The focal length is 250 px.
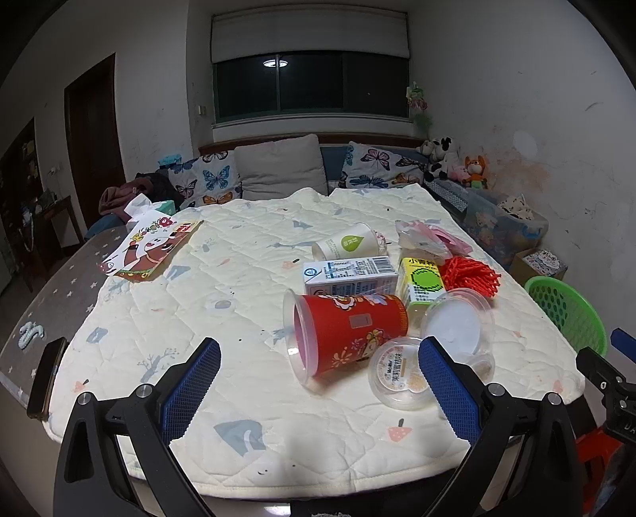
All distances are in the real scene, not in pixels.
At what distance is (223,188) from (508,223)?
5.582 feet

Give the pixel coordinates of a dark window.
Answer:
(310,86)

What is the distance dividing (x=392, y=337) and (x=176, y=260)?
1.376 ft

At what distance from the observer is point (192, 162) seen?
4.898 ft

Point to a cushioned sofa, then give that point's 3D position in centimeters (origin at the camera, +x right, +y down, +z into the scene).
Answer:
(278, 171), at (-25.5, -66.2, 153.2)

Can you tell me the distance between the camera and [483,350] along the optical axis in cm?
23.5

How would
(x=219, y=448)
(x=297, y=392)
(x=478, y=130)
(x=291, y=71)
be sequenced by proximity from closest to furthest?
(x=219, y=448) < (x=297, y=392) < (x=478, y=130) < (x=291, y=71)

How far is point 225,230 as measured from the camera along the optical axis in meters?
0.528

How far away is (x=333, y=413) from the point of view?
19.8 centimetres

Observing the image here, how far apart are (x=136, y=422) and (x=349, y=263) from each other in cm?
26.1

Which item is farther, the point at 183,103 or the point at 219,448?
the point at 183,103

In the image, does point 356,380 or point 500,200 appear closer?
point 356,380

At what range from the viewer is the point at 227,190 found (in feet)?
5.135

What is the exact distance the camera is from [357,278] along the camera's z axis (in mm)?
263

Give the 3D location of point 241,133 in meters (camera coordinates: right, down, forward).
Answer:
(-0.745, -1.362, 2.077)

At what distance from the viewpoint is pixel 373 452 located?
161mm

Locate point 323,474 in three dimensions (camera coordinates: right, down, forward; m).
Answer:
(0.005, 0.164, 0.147)

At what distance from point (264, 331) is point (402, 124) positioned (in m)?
2.563

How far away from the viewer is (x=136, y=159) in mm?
1559
